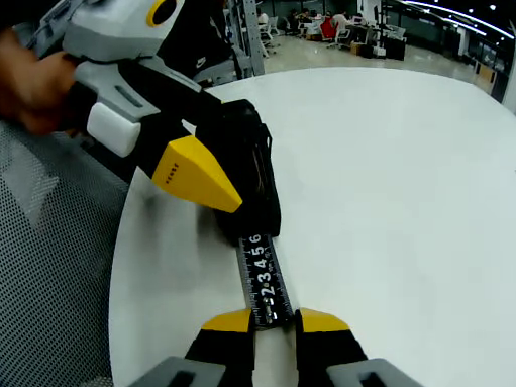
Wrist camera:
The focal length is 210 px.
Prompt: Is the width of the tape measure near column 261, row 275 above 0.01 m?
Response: yes

